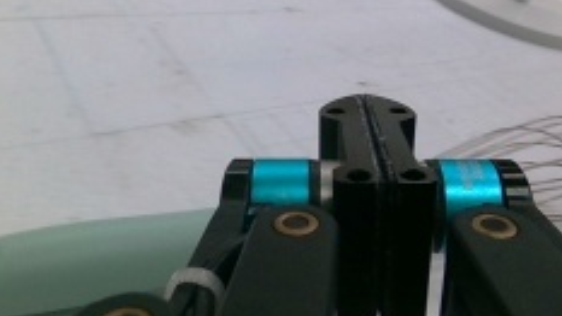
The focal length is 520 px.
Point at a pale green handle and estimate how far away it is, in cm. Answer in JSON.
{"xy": [39, 271], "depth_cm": 14.8}
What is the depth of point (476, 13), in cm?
50.4
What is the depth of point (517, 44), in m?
0.475
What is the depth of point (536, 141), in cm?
32.2
